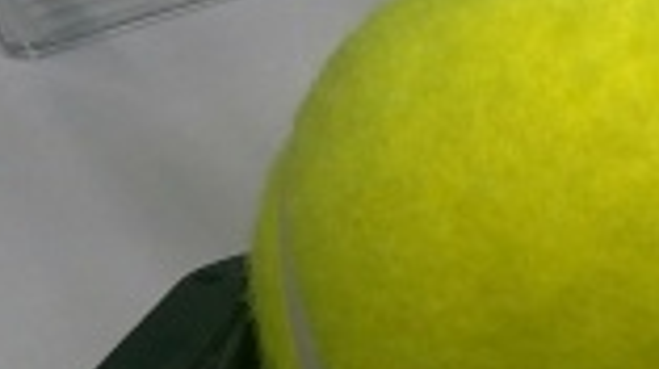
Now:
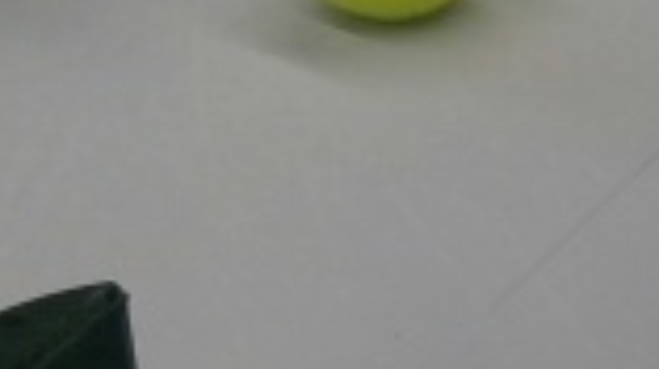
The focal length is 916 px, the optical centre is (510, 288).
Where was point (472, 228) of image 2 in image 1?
out of view
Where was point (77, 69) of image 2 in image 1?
out of view
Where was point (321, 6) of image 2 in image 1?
out of view
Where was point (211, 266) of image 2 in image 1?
out of view
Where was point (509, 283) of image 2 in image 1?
out of view
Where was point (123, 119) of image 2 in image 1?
out of view
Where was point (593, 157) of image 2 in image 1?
out of view
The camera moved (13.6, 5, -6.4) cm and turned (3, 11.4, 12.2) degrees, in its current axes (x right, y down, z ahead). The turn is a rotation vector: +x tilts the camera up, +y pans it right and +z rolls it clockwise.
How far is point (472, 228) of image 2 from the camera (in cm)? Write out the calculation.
In image 1: out of view, so can't triangulate
Depth by eye ≈ 21.5 cm
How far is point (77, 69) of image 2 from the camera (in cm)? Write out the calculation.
In image 1: out of view, so can't triangulate
Depth by eye ≈ 27.4 cm
